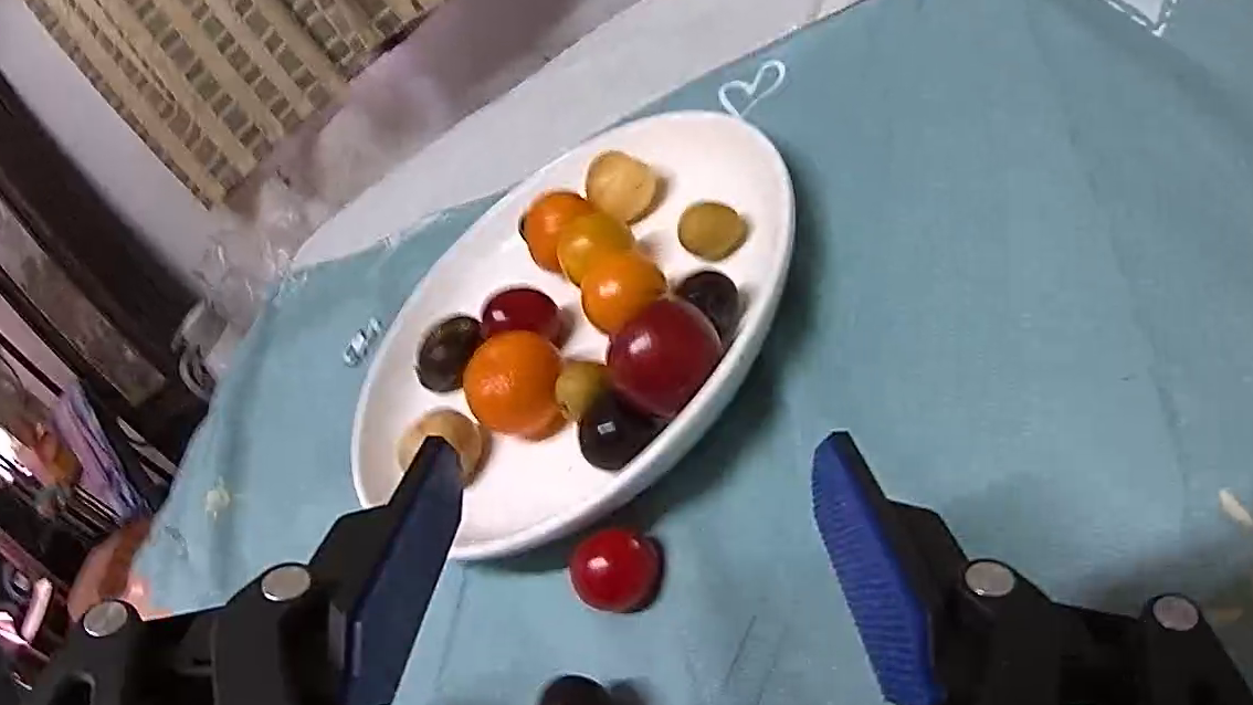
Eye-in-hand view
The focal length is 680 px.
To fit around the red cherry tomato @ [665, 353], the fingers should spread 38 mm.
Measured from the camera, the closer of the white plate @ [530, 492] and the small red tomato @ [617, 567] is the small red tomato.
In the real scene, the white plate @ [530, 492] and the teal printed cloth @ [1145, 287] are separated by 240 mm, point to point.
